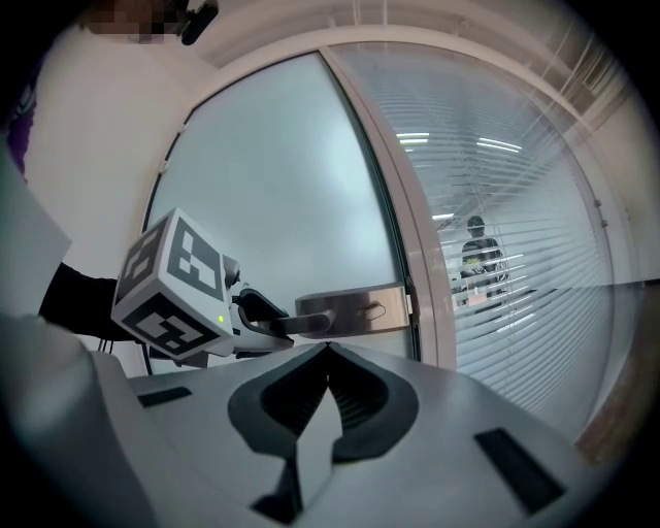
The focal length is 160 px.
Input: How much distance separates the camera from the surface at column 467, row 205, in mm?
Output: 225 millimetres
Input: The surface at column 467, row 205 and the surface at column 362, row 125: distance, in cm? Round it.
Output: 28 centimetres
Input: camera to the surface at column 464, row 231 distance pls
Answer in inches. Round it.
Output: 9 inches
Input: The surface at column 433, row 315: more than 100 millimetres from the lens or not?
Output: Yes
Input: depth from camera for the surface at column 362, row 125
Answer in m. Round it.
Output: 0.28 metres
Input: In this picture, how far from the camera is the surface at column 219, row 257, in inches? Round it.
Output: 5 inches
